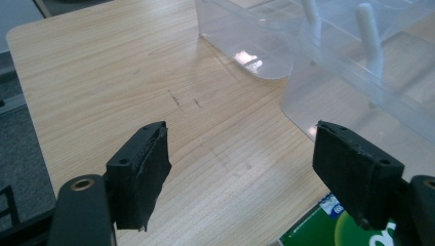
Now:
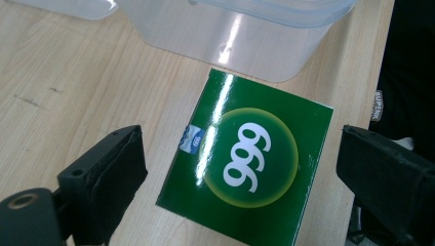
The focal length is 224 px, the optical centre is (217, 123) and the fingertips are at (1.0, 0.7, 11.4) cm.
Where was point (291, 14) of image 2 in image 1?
out of view
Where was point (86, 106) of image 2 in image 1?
[212, 126]
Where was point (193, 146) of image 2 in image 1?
[334, 211]
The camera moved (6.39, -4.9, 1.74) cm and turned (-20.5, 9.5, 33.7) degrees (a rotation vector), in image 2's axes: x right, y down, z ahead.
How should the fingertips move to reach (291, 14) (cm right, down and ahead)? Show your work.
Match in image 1: out of view, so can't triangulate
Estimated depth ~ 11.9 cm
Right of the camera = (x - centre x) * depth / focal length = (291 - 217) * 11.9 / 224 = 3.9 cm
Down from the camera = (y - centre y) * depth / focal length = (14 - 123) * 11.9 / 224 = -5.8 cm
Offset = (right, down, depth) - fingertips = (3.9, -5.8, 11.9) - (1.0, 0.7, 11.4) = (2.9, -6.5, 0.5) cm
Would the fingertips close on that exact spot? no
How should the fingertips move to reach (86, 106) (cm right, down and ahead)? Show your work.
Match in image 1: (212, 126)
Lens distortion: small
Corrected for the turn = (212, 126) rotated by (20.5, -9.5, -33.7) degrees = (153, 61)
Shift in x = 153 - 86 = 67 px
Pixels from centre = 153 - 217 = -64 px
Depth = (focal length * move right - pixels from centre * move ahead) / shift = (224 * 6.39 - (-64) * 1.74) / 67 = (1431.36 - (-111.36)) / 67 = 1542.72 / 67 = 23.0 cm
Right of the camera ~ -13.6 cm
Down from the camera ~ -1.8 cm
Offset = (right, down, depth) - fingertips = (-13.6, -1.8, 23.0) - (1.0, 0.7, 11.4) = (-14.6, -2.5, 11.6) cm
Would the fingertips close on that exact spot? no
